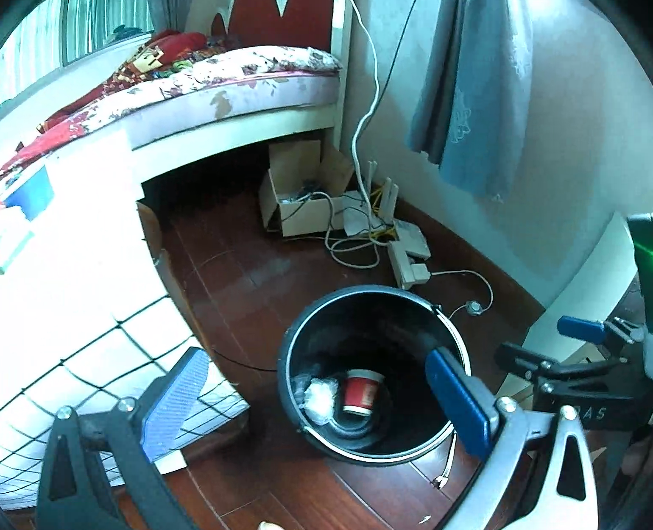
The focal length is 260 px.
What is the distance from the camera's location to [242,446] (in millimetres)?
381

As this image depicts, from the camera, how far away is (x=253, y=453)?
0.373 m

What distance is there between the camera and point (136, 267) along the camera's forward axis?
0.104 metres

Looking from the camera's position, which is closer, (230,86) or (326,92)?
(230,86)

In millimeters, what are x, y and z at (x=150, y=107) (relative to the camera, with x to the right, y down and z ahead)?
(-408, -382, 422)

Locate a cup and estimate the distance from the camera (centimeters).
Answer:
(361, 392), 42.6 centimeters

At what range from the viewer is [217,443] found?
31.6 centimetres

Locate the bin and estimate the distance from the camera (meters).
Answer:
(293,339), 0.298 meters

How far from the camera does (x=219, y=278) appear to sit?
0.666m

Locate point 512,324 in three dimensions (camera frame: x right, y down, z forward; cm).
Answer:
(54.8, 16.7, 60.3)

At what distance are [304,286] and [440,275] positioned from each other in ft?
1.308

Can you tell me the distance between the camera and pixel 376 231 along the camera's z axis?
0.780 metres

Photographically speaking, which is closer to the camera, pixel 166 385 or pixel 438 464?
pixel 166 385

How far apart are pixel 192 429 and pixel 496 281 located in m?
0.819

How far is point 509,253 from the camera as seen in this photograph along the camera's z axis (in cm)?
62.0

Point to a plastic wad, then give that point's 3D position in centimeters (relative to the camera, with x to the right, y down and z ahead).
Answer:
[320, 396], at (-0.8, 23.7, 42.5)

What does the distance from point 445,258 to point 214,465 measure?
82.7 cm

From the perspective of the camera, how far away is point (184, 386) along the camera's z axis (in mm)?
82

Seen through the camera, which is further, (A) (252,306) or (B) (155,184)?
(B) (155,184)

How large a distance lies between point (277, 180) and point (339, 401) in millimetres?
762
